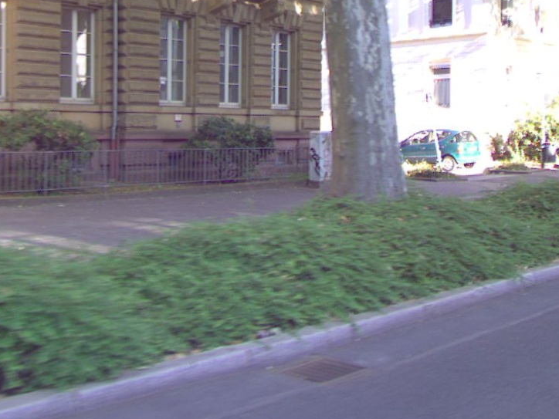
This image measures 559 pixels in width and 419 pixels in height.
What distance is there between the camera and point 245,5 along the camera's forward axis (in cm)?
2112

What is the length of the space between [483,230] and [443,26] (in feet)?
91.1

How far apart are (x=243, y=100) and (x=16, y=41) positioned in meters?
7.39

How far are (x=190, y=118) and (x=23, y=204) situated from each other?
8010mm

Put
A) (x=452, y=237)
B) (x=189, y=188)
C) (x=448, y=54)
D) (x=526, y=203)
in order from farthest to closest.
(x=448, y=54)
(x=189, y=188)
(x=526, y=203)
(x=452, y=237)

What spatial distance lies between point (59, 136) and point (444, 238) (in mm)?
8944

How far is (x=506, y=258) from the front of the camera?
27.1ft

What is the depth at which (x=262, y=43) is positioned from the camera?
21798 mm

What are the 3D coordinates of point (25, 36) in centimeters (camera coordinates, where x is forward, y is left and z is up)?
(1645, 572, 373)

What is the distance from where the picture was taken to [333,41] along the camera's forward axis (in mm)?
9133

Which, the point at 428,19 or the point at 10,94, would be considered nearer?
the point at 10,94

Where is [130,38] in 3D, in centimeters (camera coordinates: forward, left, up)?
(1827, 365, 403)

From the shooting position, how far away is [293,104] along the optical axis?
23584 mm

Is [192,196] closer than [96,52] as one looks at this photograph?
Yes

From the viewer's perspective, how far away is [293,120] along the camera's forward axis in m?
23.3

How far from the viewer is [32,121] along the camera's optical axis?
46.8 feet

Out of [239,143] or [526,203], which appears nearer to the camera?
[526,203]

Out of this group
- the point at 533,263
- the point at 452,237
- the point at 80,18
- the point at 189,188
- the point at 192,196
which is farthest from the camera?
the point at 80,18

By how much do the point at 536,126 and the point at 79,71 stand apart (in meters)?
19.5

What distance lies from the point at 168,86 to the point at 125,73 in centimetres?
168

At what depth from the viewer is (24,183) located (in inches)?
597

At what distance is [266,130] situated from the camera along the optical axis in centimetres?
1872

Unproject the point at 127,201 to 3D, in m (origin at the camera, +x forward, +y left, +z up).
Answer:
(13.71, 2.75, 0.12)
